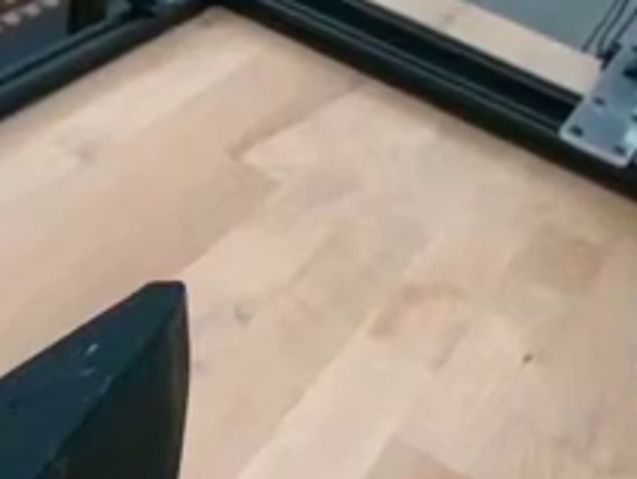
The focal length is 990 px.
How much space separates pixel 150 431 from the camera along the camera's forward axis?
0.09m

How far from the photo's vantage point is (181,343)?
102mm

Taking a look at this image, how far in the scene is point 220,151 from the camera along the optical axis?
0.60 metres

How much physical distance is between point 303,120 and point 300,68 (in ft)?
0.21

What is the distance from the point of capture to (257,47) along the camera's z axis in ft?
2.29

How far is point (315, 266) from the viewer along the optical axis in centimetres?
54.0

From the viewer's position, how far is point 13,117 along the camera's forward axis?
582 mm

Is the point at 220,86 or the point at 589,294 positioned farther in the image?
the point at 220,86

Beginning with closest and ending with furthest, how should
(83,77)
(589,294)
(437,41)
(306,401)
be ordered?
(306,401) < (589,294) < (83,77) < (437,41)

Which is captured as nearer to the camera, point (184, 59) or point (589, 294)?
point (589, 294)

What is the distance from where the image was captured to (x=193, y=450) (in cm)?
43.6

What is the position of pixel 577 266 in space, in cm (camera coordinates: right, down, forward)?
(15.3, 1.5, 58.5)

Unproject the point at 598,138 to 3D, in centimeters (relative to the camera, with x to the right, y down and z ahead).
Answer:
(18.7, -6.8, 65.4)

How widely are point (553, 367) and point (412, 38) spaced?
0.980ft

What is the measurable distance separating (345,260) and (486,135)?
17.8 centimetres

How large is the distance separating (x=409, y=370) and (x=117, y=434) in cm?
42.3

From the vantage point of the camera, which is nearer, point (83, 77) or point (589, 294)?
point (589, 294)

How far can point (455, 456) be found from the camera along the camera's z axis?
464 millimetres

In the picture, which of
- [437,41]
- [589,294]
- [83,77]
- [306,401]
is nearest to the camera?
[306,401]

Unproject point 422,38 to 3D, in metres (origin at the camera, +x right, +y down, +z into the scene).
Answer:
(0.076, -0.149, 0.719)

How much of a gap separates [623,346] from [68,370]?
49.8cm

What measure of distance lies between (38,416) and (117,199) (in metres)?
0.48

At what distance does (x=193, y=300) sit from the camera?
1.655 feet
